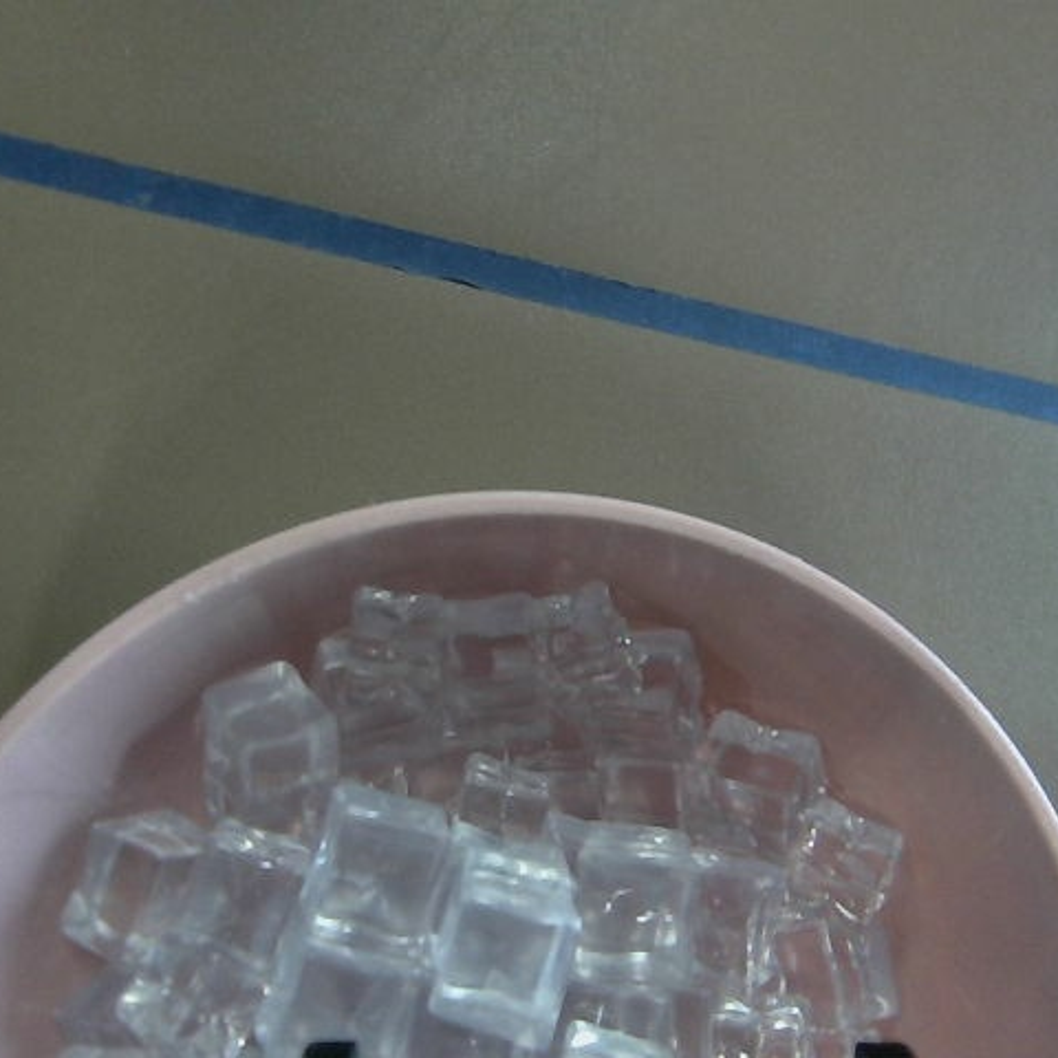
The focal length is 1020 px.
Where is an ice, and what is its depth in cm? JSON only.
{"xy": [272, 737], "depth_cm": 20.4}
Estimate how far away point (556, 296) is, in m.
0.256
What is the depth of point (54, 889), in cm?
19.4
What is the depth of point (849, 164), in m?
0.266
